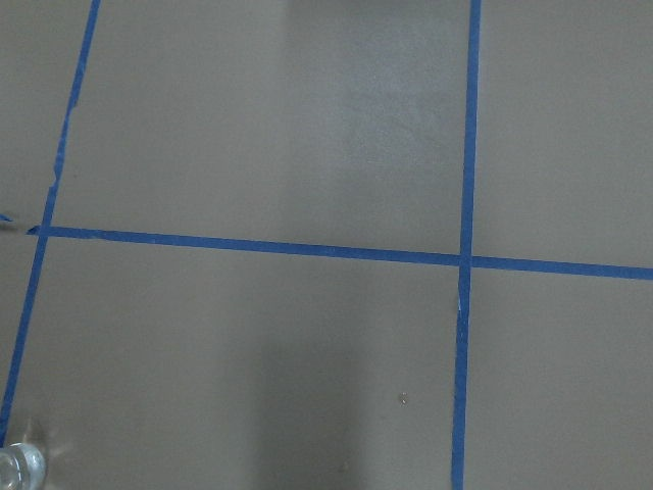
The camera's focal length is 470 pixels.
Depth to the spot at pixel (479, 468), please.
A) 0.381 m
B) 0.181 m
A
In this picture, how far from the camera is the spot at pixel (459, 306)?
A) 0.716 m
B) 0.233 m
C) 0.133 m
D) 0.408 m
D
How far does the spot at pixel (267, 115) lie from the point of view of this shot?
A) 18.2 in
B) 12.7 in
A
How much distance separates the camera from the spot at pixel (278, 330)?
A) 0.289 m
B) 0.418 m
B
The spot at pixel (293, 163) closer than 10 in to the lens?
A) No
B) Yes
A
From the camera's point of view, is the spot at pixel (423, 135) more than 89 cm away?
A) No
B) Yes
A
